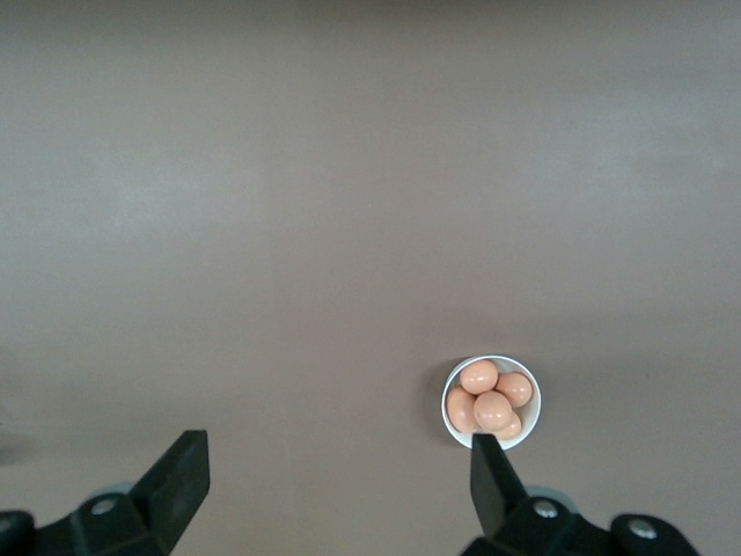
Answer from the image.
Grasp planning: width of the egg at [479, 375]? (Unit: cm)
Approximately 4.7 cm.
How far does the egg at [479, 375] lie from the point of view of this shot? (Unit: cm)
Approximately 51.4 cm.
